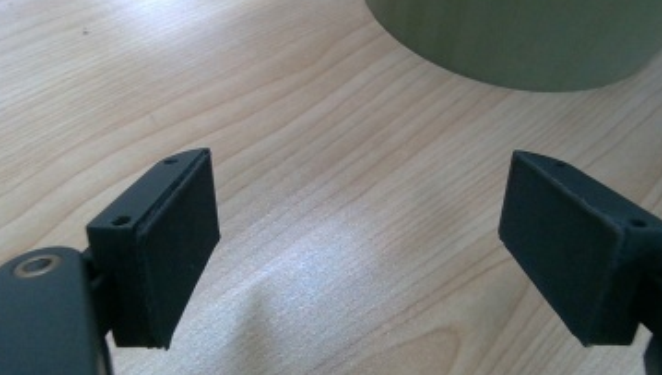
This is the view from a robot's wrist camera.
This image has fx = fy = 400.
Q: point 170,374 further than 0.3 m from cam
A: no
